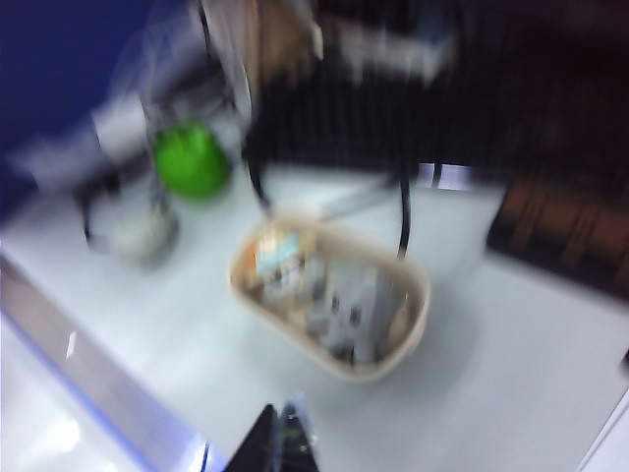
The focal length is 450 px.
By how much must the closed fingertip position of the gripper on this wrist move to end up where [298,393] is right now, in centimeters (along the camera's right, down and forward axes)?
(-1.0, 10.3, 29.8)

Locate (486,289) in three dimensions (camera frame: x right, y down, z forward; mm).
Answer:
(152, 50, 410)

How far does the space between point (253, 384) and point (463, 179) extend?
285mm

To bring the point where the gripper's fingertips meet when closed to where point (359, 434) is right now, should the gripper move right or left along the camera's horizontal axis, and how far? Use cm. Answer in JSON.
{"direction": "right", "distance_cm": 4.1}

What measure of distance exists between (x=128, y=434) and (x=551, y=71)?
54.4 centimetres

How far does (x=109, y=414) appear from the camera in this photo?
41.9 cm

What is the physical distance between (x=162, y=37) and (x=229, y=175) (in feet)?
0.912

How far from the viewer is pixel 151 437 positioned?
39.9cm

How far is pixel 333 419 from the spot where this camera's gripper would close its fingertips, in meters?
0.304

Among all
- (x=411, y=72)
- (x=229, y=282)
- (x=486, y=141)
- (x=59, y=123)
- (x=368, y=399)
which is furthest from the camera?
(x=59, y=123)

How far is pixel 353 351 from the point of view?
1.188 ft

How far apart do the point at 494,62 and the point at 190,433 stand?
1.624 feet

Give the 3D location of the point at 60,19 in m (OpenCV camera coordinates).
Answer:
(-0.318, -0.263, 0.547)

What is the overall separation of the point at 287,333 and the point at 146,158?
1.183 ft

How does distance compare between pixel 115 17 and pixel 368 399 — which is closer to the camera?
pixel 368 399

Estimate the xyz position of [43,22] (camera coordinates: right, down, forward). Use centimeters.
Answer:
(-33.1, -25.4, 53.4)

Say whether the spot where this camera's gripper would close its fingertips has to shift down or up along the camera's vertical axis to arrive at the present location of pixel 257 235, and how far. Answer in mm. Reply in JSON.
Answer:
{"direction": "up", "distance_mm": 36}

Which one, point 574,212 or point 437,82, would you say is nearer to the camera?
point 574,212

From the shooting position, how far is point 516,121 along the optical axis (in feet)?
1.478

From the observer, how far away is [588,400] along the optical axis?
1.126 ft

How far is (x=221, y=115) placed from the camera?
2.050ft

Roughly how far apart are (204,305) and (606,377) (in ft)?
1.196

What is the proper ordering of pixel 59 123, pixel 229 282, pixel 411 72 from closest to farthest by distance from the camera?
1. pixel 229 282
2. pixel 411 72
3. pixel 59 123

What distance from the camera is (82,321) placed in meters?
0.487

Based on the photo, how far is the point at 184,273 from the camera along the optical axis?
1.618 ft

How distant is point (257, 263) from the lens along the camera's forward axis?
0.418 meters
